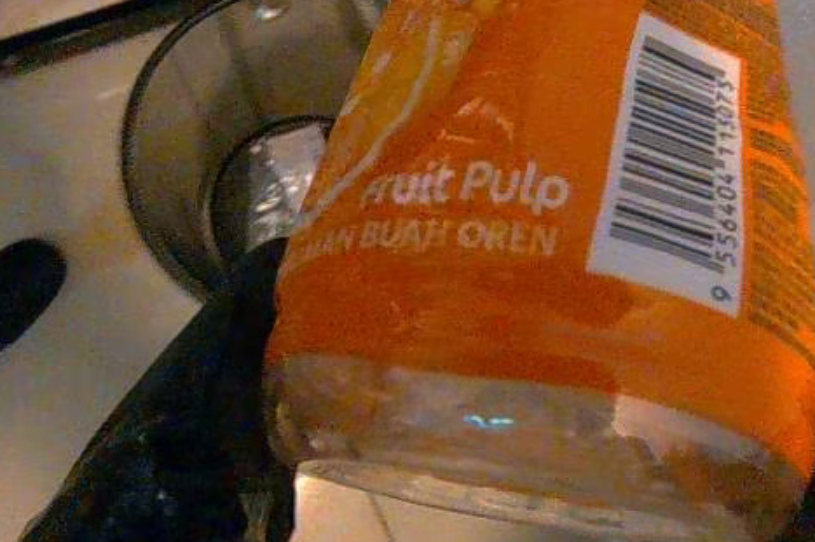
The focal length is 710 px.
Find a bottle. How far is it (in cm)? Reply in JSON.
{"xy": [552, 312], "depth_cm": 5.7}
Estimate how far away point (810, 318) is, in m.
0.066
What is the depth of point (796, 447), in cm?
6.2
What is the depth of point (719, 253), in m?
0.062
